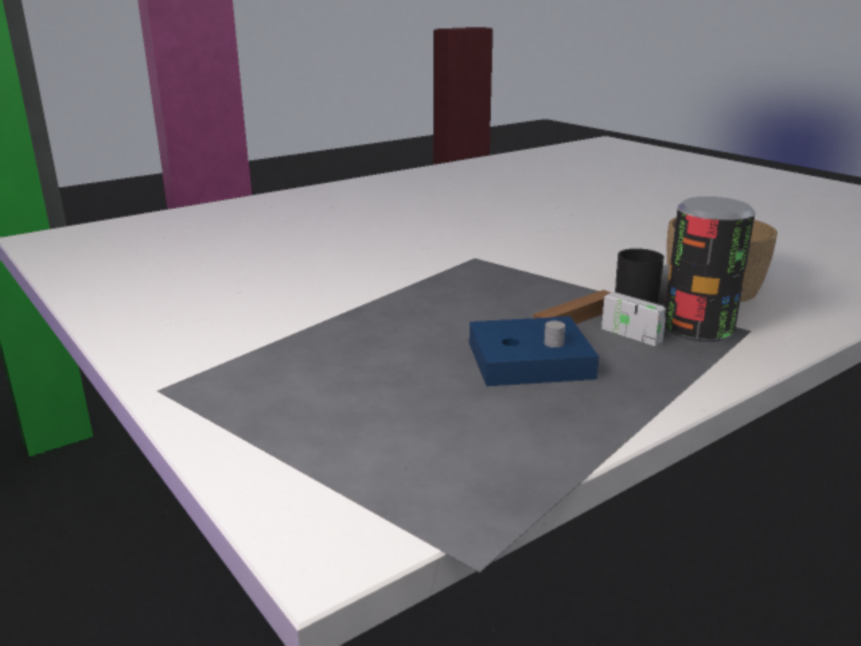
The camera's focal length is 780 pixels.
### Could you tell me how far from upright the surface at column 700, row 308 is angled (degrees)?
0 degrees

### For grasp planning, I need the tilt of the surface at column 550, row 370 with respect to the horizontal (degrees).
90 degrees

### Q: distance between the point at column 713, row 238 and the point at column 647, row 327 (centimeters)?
9.7 cm

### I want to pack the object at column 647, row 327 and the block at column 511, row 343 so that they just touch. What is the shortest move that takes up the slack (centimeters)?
3.9 cm

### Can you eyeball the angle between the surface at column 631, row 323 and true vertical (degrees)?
0 degrees

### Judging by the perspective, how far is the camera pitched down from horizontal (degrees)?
24 degrees

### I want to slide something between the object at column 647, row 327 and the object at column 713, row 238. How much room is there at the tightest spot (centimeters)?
1.8 cm

